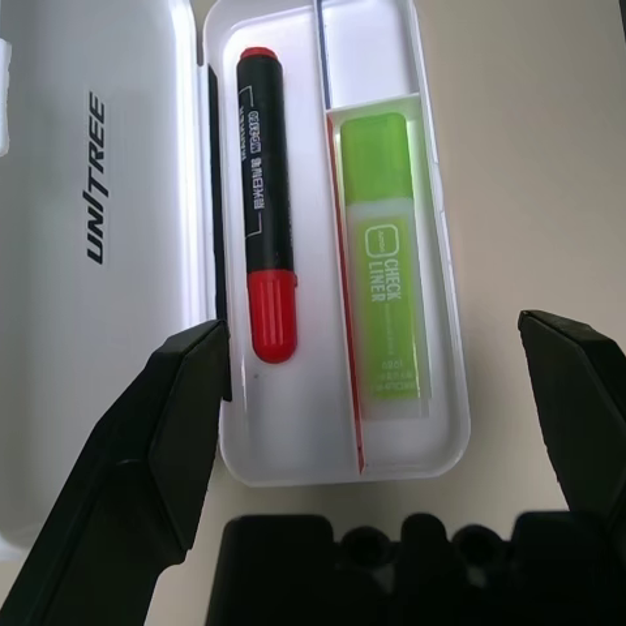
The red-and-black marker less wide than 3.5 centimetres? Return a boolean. True
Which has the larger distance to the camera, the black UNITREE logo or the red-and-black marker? The red-and-black marker.
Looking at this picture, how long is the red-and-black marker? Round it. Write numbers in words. Twelve centimetres.
